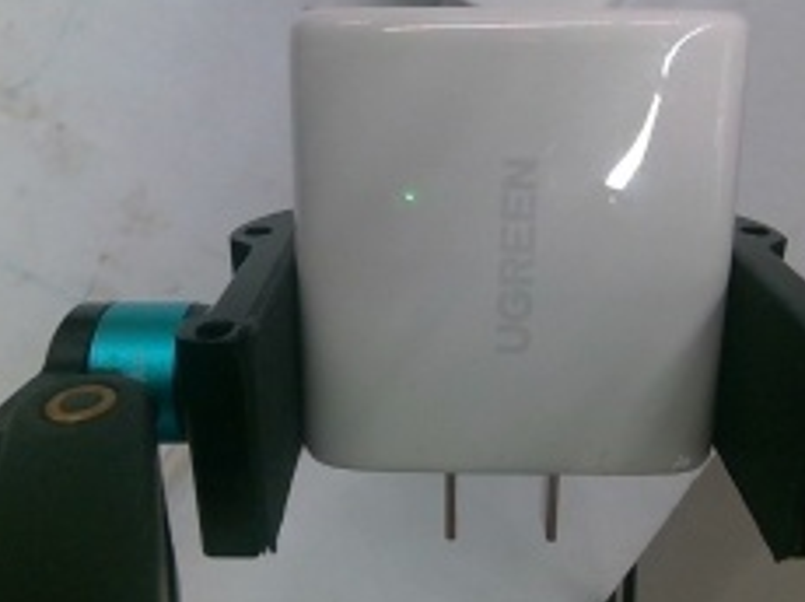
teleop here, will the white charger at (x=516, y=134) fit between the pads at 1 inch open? no
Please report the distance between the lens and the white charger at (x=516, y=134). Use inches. 3 inches
